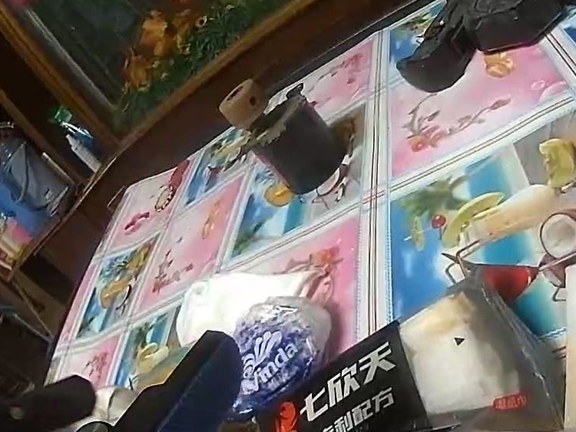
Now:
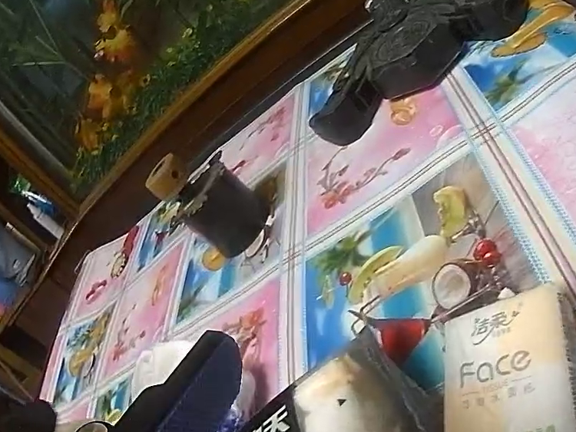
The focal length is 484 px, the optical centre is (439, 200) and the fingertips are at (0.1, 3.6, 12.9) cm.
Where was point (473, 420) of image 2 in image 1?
out of view
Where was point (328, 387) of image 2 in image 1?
[442, 325]
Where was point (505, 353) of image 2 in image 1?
out of view
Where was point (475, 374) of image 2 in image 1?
out of view
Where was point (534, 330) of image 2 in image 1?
out of view
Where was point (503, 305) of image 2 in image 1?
out of view
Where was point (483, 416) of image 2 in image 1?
out of view
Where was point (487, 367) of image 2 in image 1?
out of view
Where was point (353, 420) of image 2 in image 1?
[472, 361]
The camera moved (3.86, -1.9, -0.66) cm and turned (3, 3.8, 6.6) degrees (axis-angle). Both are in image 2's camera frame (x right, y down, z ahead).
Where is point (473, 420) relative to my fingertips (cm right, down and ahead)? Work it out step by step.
Match in image 1: out of view, so can't triangulate
Estimated depth: about 15.2 cm
Right of the camera: about 1.2 cm
Down from the camera: about 7.5 cm
From the fingertips = (right, down, depth) - fingertips = (1.2, 7.5, 15.2) - (0.1, 3.6, 12.9) = (1.1, 3.9, 2.3) cm
Would closing now pinch that exact spot? no
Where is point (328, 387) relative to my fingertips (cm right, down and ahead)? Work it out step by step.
Match in image 1: (442, 325)
Lens distortion: too large to triangulate
Estimated depth: about 16.9 cm
Right of the camera: about -4.2 cm
Down from the camera: about 7.0 cm
From the fingertips = (right, down, depth) - fingertips = (-4.2, 7.0, 16.9) - (0.1, 3.6, 12.9) = (-4.3, 3.4, 4.0) cm
Would closing now pinch that exact spot? no
